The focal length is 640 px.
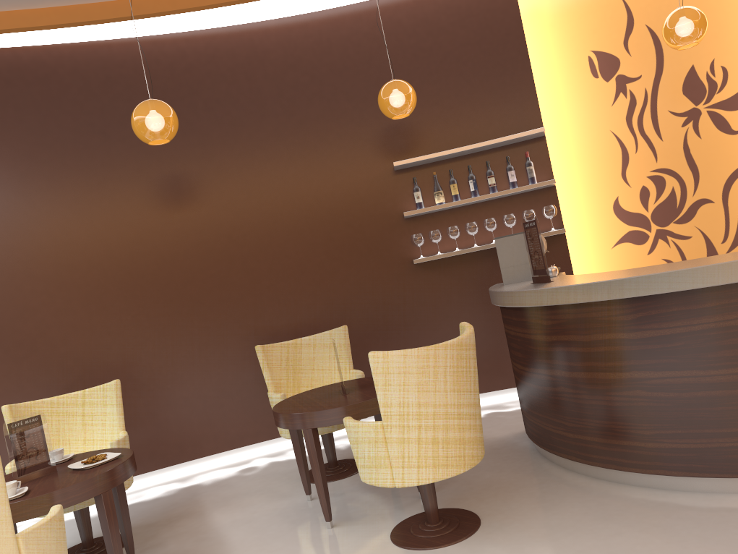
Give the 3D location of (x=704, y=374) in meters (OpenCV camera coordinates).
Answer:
(1.58, 0.46, 3.02)

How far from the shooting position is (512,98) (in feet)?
18.6

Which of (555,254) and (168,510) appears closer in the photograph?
(168,510)

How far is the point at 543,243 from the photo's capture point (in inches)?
176

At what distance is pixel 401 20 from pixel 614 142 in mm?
2301

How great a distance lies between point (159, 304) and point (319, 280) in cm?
141

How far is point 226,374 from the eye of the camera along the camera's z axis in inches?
222

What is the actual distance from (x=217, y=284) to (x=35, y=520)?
7.67 feet

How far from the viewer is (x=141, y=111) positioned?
4.09 m

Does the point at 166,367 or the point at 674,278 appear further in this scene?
the point at 166,367

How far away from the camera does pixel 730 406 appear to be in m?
2.98

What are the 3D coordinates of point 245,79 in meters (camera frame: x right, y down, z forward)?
(-1.11, -1.78, 5.76)

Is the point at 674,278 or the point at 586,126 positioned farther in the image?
the point at 586,126

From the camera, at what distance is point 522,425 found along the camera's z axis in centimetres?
489

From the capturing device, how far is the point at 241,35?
5.76 metres

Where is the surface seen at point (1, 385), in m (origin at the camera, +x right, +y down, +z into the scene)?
(-2.93, 0.87, 5.11)

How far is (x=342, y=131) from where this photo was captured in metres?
5.83

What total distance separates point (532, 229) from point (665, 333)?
112 cm

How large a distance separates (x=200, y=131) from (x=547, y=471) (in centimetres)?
399

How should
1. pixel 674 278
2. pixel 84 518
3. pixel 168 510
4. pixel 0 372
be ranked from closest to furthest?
1. pixel 674 278
2. pixel 84 518
3. pixel 168 510
4. pixel 0 372

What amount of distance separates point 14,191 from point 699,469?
206 inches

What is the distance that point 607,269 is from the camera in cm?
622

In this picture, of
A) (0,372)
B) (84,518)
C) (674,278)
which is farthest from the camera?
(0,372)
